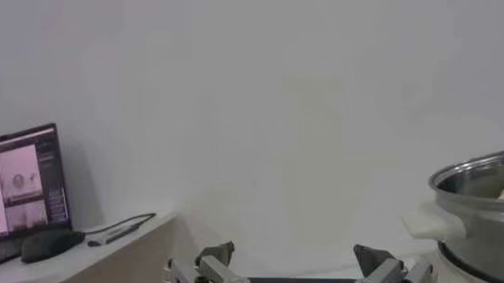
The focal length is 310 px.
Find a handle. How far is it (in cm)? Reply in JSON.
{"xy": [430, 224], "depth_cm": 29.1}
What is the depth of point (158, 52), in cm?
69.5
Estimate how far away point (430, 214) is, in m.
0.310
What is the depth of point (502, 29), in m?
0.588
